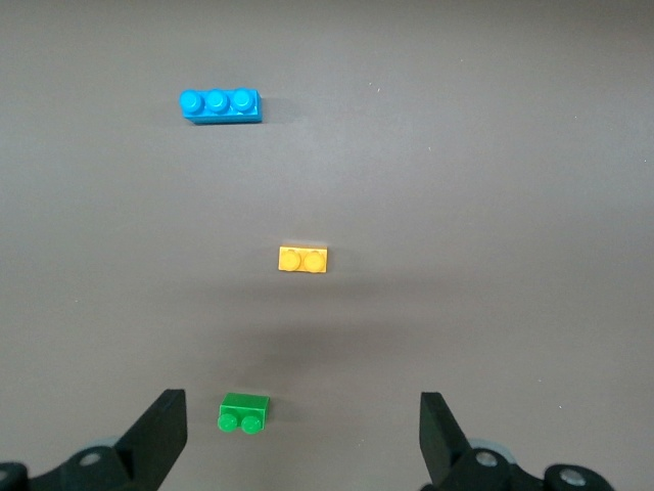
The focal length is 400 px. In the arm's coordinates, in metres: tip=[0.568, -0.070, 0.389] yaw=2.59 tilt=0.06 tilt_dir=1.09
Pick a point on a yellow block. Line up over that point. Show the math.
Yellow block: pixel (302, 259)
Going straight down, the gripper lands at: (321, 256)
Offset right in the picture ≈ -0.024 m
Offset up in the picture ≈ -0.003 m
Picture right, in the arm's axes = (cos(yaw), sin(yaw)) = (cos(2.59), sin(2.59)) = (-0.852, 0.524)
Picture up, in the arm's axes = (-sin(yaw), cos(yaw)) = (-0.524, -0.852)
Move = offset right * picture right + offset up * picture up = -0.024 * (-0.852, 0.524) + (-0.003) * (-0.524, -0.852) = (0.022, -0.010) m
Goal = tip + move = (0.568, -0.070) + (0.022, -0.010) = (0.590, -0.080) m
Length of the move = sqrt(0.022^2 + (-0.010)^2) = 0.024 m
Lined up before moving (within 0.02 m)? 0.024 >= 0.02, so no
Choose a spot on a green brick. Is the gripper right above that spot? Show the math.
Green brick: pixel (244, 412)
Going straight down, the gripper lands at: (321, 256)
Offset right in the picture ≈ -0.111 m
Offset up in the picture ≈ -0.217 m
Picture right, in the arm's axes = (cos(yaw), sin(yaw)) = (cos(2.59), sin(2.59)) = (-0.852, 0.524)
Picture up, in the arm's axes = (-sin(yaw), cos(yaw)) = (-0.524, -0.852)
Move = offset right * picture right + offset up * picture up = -0.111 * (-0.852, 0.524) + (-0.217) * (-0.524, -0.852) = (0.208, 0.127) m
Goal = tip + move = (0.568, -0.070) + (0.208, 0.127) = (0.776, 0.057) m
Length of the move = sqrt(0.208^2 + 0.127^2) = 0.244 m
Lined up (within 0.02 m)? 0.244 >= 0.02, so no
